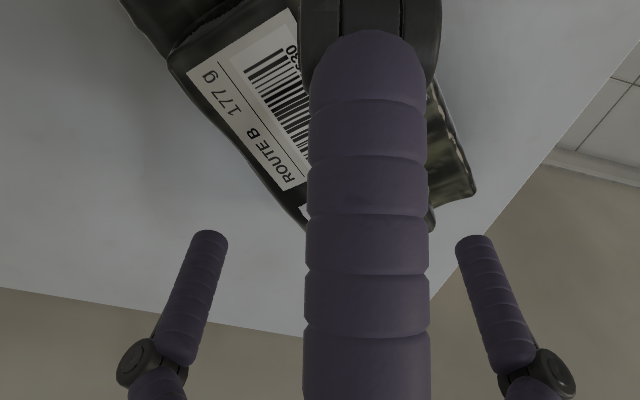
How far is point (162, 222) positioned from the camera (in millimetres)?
303

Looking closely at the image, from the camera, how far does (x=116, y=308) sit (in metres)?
0.473

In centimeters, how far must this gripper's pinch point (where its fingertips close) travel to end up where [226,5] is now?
7.2

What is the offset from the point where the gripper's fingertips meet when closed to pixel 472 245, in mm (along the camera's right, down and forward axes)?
(47, 22, 9)

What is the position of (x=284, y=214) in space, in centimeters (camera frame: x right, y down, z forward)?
(-2.7, 1.1, 29.2)

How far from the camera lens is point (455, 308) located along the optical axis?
0.607m

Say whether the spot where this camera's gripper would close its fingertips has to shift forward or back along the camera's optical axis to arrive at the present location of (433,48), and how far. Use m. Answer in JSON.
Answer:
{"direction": "back", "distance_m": 0.087}

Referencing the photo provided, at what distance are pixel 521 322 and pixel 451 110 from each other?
5.63 inches

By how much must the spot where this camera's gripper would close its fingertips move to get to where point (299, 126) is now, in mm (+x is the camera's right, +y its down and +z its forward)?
(-15, -22, 14)

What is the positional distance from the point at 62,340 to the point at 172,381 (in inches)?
16.62

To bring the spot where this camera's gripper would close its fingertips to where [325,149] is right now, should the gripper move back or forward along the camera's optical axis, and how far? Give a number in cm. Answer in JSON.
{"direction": "back", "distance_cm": 8.9}

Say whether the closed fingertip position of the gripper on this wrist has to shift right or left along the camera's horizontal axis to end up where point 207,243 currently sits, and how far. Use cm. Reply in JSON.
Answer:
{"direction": "left", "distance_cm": 4.9}

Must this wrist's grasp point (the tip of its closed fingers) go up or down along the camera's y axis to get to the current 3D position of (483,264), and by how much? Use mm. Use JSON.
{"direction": "down", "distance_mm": 28}

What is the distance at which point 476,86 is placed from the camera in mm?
218

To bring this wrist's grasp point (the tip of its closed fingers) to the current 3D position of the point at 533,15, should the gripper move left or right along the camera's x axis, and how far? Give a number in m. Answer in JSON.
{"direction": "right", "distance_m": 0.098}

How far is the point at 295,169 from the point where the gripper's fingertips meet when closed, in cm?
3.3

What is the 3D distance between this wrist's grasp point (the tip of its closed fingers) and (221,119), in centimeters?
5.3

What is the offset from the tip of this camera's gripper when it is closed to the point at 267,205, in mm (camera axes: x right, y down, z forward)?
(-46, 10, 155)

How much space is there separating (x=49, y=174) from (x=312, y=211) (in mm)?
301

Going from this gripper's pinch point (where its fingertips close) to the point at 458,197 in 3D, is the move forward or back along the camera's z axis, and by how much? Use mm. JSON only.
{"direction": "forward", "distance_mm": 85}
